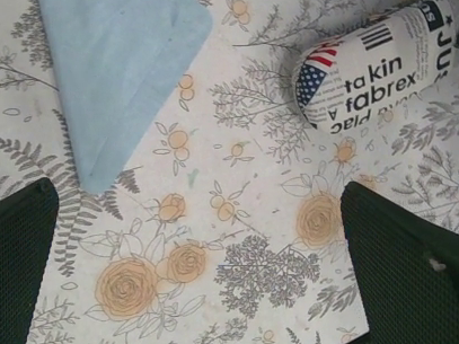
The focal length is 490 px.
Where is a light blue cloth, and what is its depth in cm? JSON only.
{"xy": [126, 24], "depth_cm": 28.7}
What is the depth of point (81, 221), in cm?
28.9
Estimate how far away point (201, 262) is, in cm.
32.3
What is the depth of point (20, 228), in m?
0.119
